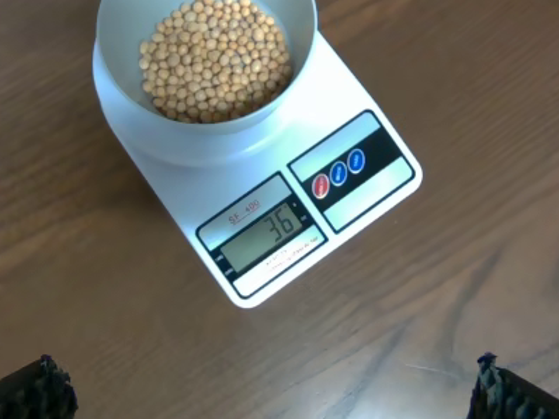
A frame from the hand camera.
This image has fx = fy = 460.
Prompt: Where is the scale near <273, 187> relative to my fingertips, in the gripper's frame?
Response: 0.1 cm to the left, 3.3 cm down, 20.7 cm forward.

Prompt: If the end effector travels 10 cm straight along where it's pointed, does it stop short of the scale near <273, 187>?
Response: Yes.

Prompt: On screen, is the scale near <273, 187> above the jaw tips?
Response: Yes.

